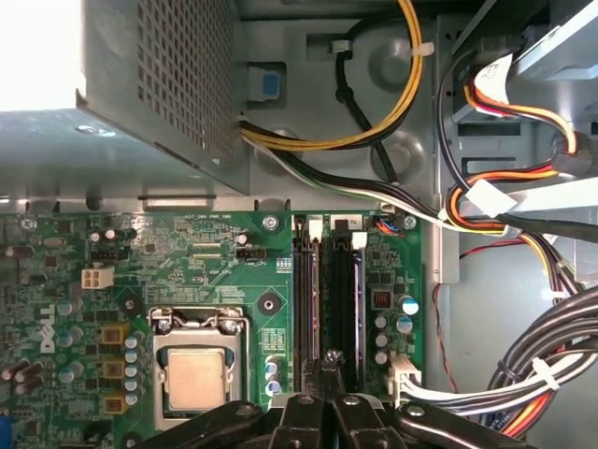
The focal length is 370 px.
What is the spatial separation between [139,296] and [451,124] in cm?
19.1

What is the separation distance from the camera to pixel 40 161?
3.94 inches

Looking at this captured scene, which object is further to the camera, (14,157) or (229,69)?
(229,69)

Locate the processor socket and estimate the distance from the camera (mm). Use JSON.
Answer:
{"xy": [197, 375], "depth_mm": 192}

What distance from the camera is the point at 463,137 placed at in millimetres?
197

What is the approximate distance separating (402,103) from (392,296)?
3.66 inches

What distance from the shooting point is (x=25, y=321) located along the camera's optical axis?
0.201 metres

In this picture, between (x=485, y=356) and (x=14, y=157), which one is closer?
(x=14, y=157)

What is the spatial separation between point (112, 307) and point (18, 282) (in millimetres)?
55

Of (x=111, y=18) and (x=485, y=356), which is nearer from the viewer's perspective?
(x=111, y=18)

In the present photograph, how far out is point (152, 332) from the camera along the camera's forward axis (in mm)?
195

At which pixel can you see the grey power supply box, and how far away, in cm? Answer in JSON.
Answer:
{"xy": [141, 94], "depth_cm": 7.6}

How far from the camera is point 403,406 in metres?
0.103

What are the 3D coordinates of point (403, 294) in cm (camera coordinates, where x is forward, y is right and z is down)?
(19.2, 5.5, 3.3)

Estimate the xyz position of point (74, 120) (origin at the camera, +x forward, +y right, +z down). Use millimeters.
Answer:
(62, -38, -18)

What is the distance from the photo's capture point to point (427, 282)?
202 millimetres

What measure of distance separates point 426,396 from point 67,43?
0.172m

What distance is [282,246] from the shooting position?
19.6cm

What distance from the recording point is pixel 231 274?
0.646 ft
